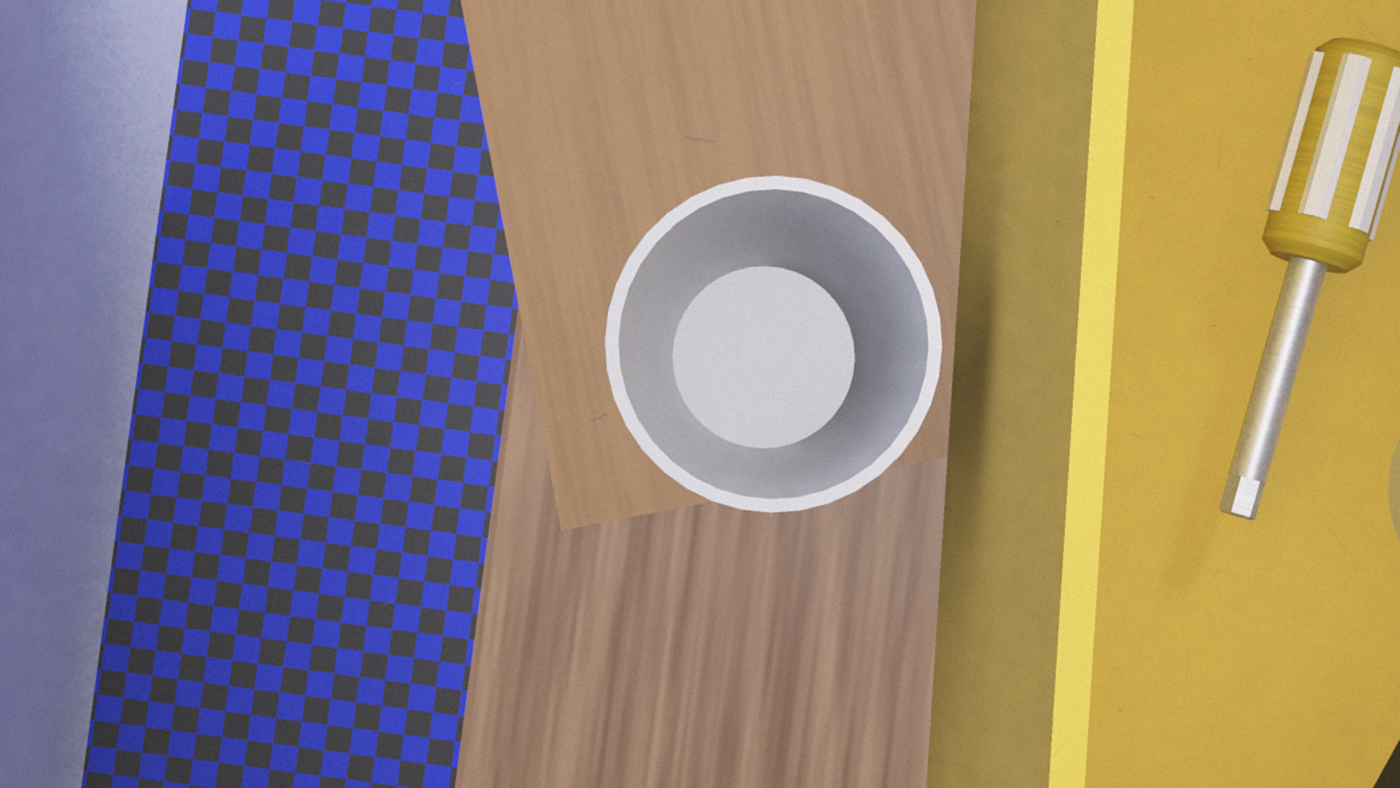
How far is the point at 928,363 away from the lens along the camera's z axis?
1.899 ft

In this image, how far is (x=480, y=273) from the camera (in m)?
1.447

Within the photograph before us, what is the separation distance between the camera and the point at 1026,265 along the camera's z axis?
529mm

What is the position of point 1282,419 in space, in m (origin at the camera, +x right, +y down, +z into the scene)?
(0.150, 0.007, 0.650)

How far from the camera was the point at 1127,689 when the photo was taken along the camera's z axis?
0.665 meters

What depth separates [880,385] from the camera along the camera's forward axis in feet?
2.054

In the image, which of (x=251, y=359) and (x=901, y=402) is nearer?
(x=901, y=402)

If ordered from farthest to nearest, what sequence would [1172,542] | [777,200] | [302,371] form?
1. [302,371]
2. [1172,542]
3. [777,200]

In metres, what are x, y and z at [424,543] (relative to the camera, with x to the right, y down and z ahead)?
(-0.158, 0.085, 1.444)

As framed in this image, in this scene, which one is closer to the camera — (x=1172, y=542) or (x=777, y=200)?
(x=777, y=200)

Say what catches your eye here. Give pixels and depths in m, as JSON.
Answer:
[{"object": "screwdriver", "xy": [1317, 225], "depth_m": 0.641}]

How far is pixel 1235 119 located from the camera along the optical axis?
0.668 meters

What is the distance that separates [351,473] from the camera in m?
1.445

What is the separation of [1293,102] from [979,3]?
88 millimetres

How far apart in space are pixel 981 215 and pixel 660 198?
0.093m

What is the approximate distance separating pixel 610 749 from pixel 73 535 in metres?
0.745

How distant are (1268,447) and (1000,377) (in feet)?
0.388

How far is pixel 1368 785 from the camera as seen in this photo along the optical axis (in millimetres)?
665
